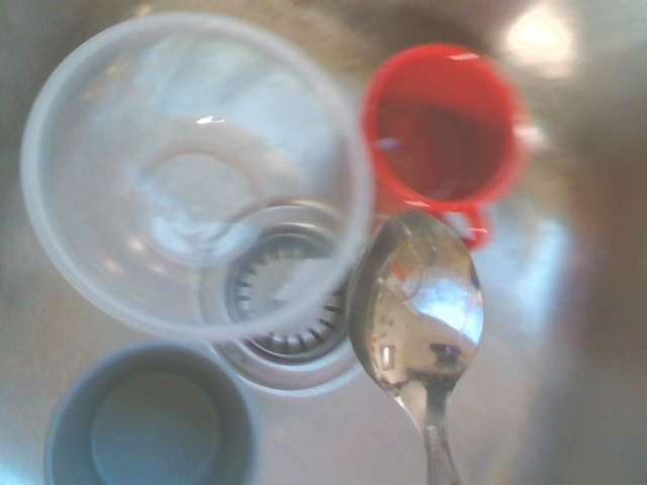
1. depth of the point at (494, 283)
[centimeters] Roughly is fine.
40 cm.
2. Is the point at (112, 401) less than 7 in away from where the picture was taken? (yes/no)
No.
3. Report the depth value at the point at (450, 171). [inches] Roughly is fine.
15 in.
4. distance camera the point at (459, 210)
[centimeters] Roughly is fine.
33 cm.
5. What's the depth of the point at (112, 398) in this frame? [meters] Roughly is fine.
0.33 m.
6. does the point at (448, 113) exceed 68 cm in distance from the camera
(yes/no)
No.
